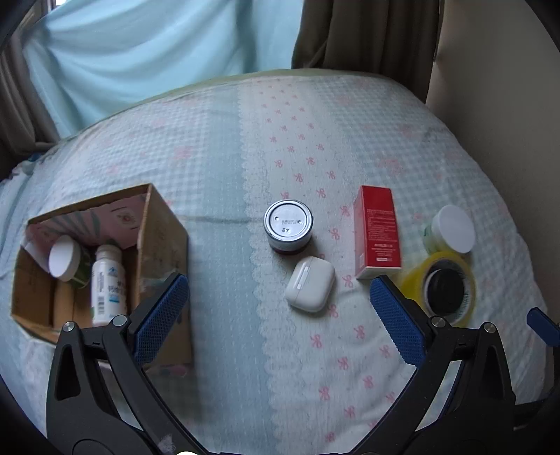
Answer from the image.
i need the depth for the white-lidded jar at (452, 233)
(A) 0.11 metres
(B) 0.21 metres
(C) 0.42 metres
=> B
What distance is the red carton at (376, 231) from the camera at?
(A) 0.47 metres
(B) 0.23 metres
=> B
Judging from the image, how far is the white-lidded jar at (452, 233) from the red carton at (376, 231)?
(A) 0.12 metres
(B) 0.19 metres
(C) 0.07 metres
=> A
closest to cam between the point at (170, 313) and the cardboard box at (165, 228)?
(A) the cardboard box at (165, 228)
(B) the point at (170, 313)
=> B
Can you tell how far the white earbud case at (310, 289) is from the camera?
(A) 0.48 metres
(B) 0.22 metres
=> B
Tell me the distance between the camera and the small tin at (288, 226).
(A) 0.06 metres
(B) 0.24 metres
(C) 0.12 metres
=> B
Distance of the white bottle at (107, 284) from the lens?
(A) 0.35 metres
(B) 0.19 metres
=> B
Which object has the greater depth, the yellow tape roll at (439, 285) or the point at (105, 236)?
(A) the yellow tape roll at (439, 285)
(B) the point at (105, 236)
=> B
